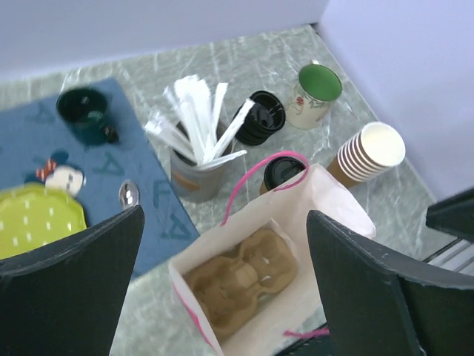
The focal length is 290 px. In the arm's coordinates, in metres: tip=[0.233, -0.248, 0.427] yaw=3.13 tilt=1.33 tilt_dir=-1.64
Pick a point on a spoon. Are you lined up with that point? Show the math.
Spoon: pixel (129, 194)
Going straight down, the gripper lands at: (186, 281)
Gap right in the picture ~ -0.116 m
Gap up in the picture ~ 0.161 m
Picture right, in the arm's axes = (cos(yaw), sin(yaw)) = (cos(3.13), sin(3.13)) = (-1.000, 0.012)
Picture up, in the arm's axes = (-sin(yaw), cos(yaw)) = (-0.012, -1.000)
Move = gap right * picture right + gap up * picture up = -0.116 * (-1.000, 0.012) + 0.161 * (-0.012, -1.000) = (0.114, -0.162) m
Target = tip + move = (0.233, -0.248) + (0.114, -0.162) = (0.347, -0.410) m
Distance to move = sqrt(0.114**2 + (-0.162)**2) = 0.198 m
Lined up (within 0.02 m)? 0.198 >= 0.02, so no
